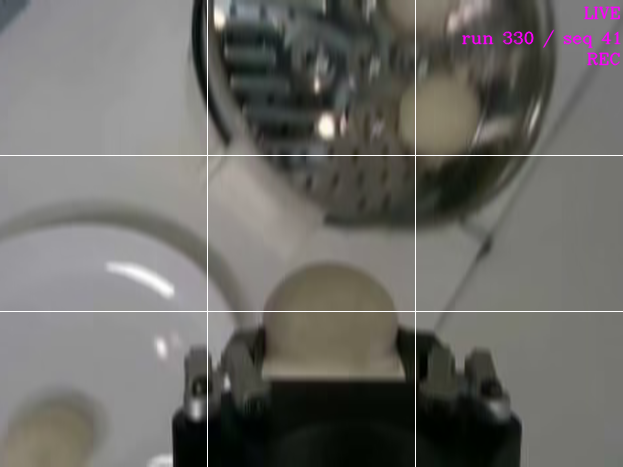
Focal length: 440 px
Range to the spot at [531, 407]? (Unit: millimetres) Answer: 432 mm.
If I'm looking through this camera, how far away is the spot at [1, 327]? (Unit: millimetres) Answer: 415 mm.
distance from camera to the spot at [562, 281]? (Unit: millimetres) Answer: 494 mm.
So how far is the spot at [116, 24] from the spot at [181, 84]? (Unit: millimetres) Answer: 84 mm.
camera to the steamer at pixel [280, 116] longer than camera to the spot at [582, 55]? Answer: No.
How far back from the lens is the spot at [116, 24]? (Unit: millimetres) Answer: 443 mm.
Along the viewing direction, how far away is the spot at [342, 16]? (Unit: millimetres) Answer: 368 mm.
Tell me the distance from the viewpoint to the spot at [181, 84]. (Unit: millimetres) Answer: 467 mm.
